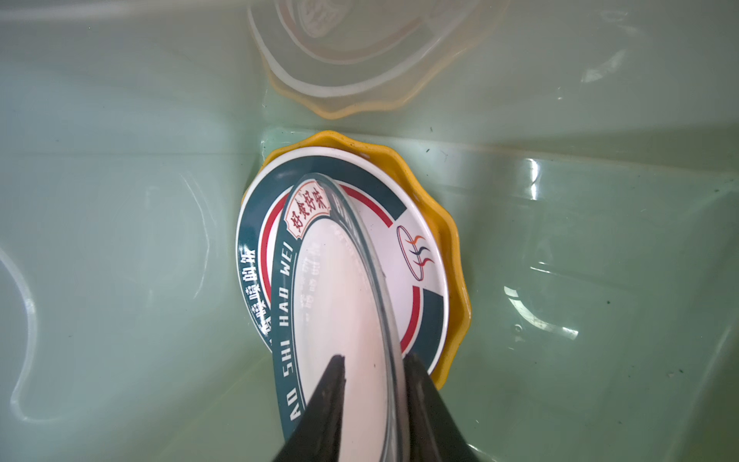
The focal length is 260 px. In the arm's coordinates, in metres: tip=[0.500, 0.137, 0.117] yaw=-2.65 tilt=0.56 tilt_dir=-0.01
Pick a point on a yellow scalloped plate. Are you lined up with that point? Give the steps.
Yellow scalloped plate: pixel (452, 256)
Spot straight below the gripper: (425, 289)
Error right in the picture ≈ 0.014 m
Error up in the picture ≈ 0.020 m
Picture right, in the arm's axes = (cos(yaw), sin(yaw)) = (cos(-2.65), sin(-2.65)) = (-0.882, -0.472)
Picture up, in the arm's axes = (-sin(yaw), cos(yaw)) = (0.472, -0.882)
Move = error right × picture right + error up × picture up = 0.014 × (-0.882, -0.472) + 0.020 × (0.472, -0.882) = (-0.003, -0.024) m
New position = tip + move = (0.500, 0.137) + (-0.003, -0.024) = (0.497, 0.113) m
Distance to move = √((-0.003)² + (-0.024)²) = 0.024 m
Lined up (within 0.02 m)? 0.024 ≥ 0.02, so no
